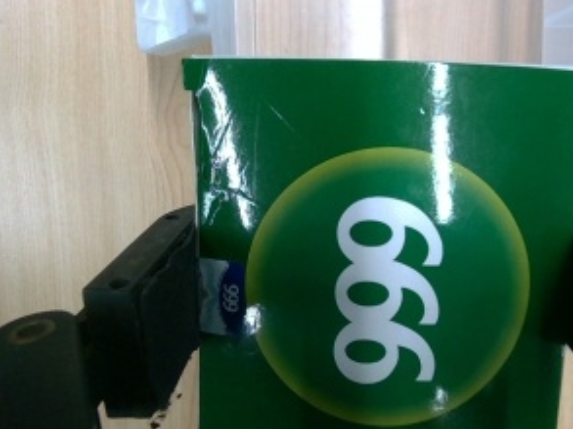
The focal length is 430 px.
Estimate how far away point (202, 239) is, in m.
0.081
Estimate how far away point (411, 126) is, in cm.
7.6
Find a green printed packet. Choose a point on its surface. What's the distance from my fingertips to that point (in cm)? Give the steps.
Where the fingertips would meet: at (371, 224), depth: about 11.2 cm
Green printed packet: at (388, 169), depth: about 7.6 cm
Ahead = object depth - fingertip depth = 7.6 - 11.2 = -3.6 cm
Right of the fingertips: about 0.0 cm
Down from the fingertips: about -1.2 cm
Total distance = sqrt(ahead^2 + right^2 + down^2) = sqrt((-3.6)^2 + 0.0^2 + (-1.2)^2) = 3.8 cm
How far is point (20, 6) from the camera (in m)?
0.227
